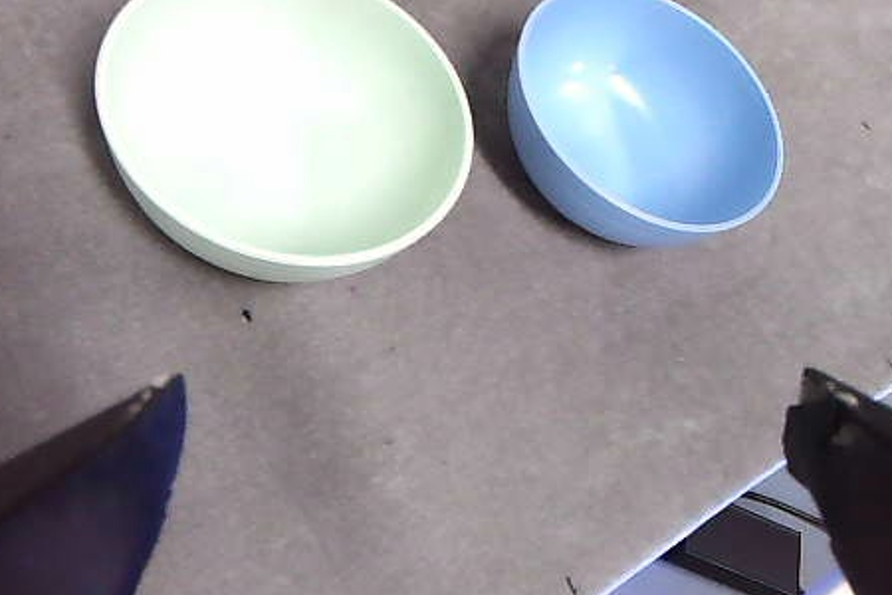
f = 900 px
* **fingers closest to the pale green bowl located at (286, 119) or the blue bowl located at (643, 121):** the pale green bowl
